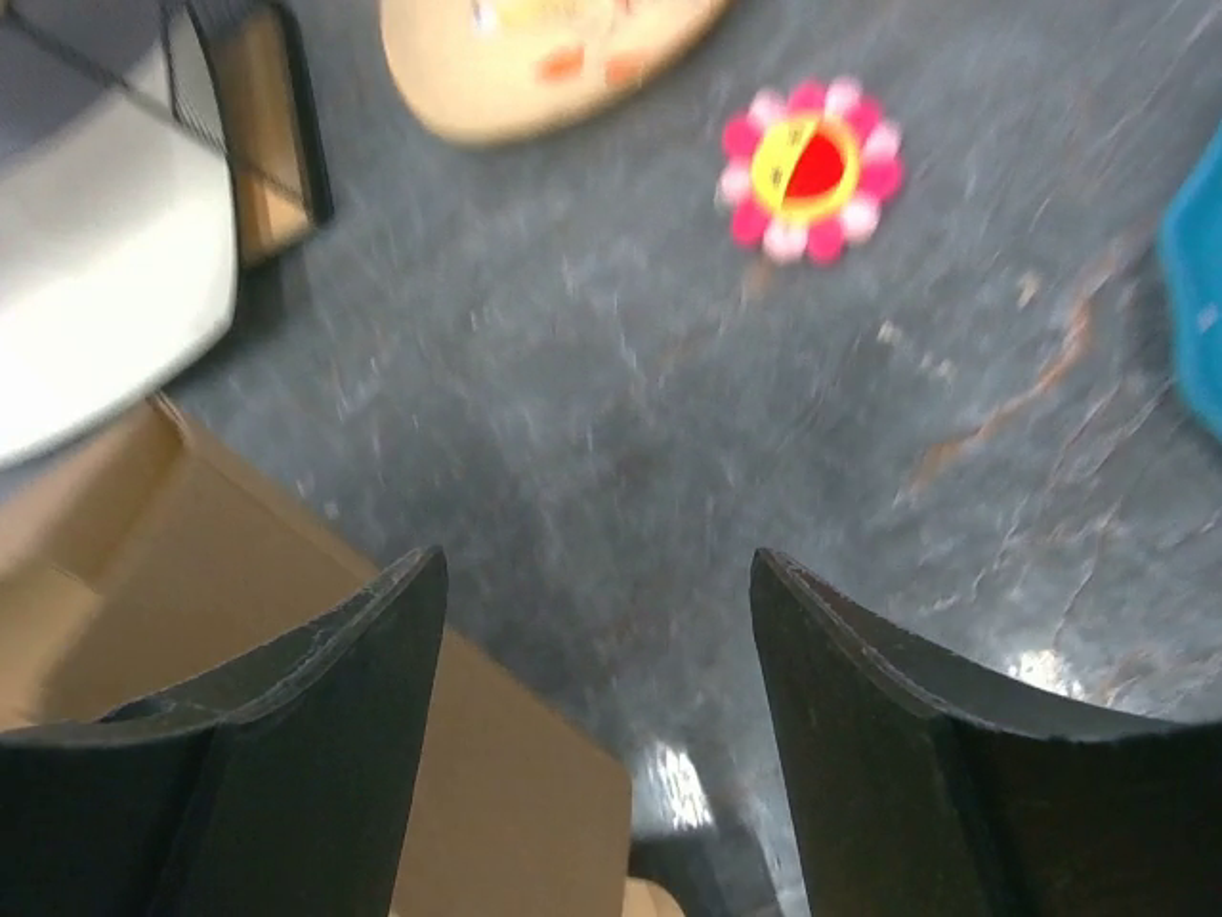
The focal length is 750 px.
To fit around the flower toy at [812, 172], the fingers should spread 2.6 inches.
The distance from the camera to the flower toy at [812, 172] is 10.8 inches.
